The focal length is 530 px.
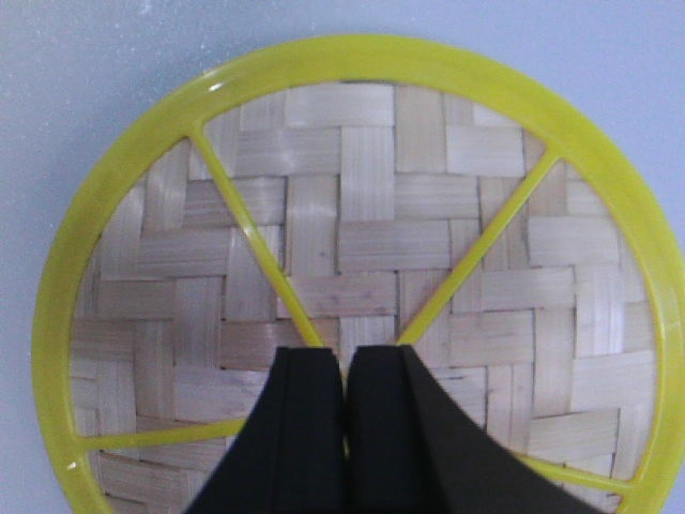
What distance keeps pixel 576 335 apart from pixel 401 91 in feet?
0.315

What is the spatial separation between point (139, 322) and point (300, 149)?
0.246ft

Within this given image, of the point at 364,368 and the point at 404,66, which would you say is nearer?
the point at 364,368

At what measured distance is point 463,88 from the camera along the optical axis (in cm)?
17.1

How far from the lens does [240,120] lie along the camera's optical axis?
0.554ft

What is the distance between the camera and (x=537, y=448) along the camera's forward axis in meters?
0.170

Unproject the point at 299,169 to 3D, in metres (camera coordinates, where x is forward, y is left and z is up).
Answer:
(0.164, 0.013, 0.023)

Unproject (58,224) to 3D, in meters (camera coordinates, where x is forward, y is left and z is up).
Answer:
(0.193, 0.102, 0.007)

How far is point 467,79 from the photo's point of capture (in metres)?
0.171

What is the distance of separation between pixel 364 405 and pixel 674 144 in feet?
0.520

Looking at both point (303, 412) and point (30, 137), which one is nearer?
point (303, 412)

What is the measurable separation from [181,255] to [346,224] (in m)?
0.053

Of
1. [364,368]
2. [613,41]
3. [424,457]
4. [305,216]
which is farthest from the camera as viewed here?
[613,41]

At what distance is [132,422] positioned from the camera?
0.172 meters

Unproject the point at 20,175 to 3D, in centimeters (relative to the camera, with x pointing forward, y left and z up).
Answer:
(19.1, 11.4, 2.5)

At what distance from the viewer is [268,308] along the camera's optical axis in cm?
16.7

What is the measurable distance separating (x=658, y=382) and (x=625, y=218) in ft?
0.181

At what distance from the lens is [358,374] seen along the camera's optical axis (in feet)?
0.337

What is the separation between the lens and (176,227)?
0.168 m

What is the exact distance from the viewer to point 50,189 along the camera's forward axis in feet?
0.627

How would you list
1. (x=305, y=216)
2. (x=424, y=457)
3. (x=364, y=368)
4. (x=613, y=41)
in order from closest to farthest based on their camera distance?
1. (x=424, y=457)
2. (x=364, y=368)
3. (x=305, y=216)
4. (x=613, y=41)

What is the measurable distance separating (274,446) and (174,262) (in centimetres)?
9.8

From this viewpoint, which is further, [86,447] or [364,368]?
[86,447]
